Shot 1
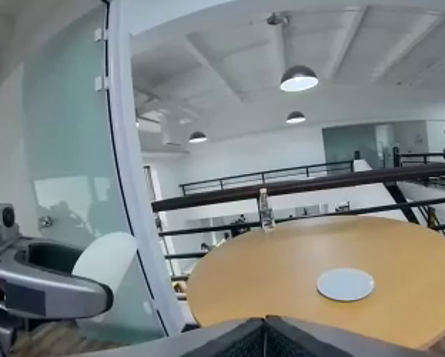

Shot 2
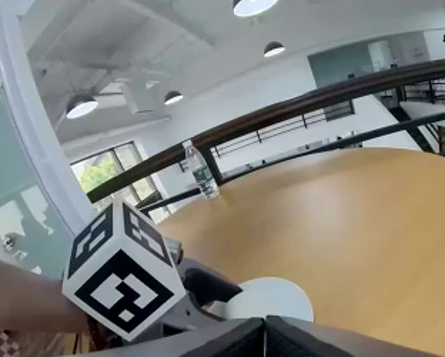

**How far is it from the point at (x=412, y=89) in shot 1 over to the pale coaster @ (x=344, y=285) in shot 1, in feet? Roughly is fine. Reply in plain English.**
My estimate is 26 ft.

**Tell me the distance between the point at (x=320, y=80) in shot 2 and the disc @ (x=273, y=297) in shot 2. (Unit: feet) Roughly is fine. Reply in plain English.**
21 ft

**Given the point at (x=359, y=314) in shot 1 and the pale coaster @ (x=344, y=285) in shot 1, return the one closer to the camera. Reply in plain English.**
The point at (x=359, y=314) in shot 1 is the nearer one.

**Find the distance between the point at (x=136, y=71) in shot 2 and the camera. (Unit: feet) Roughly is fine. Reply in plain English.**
I'd estimate 16 ft.

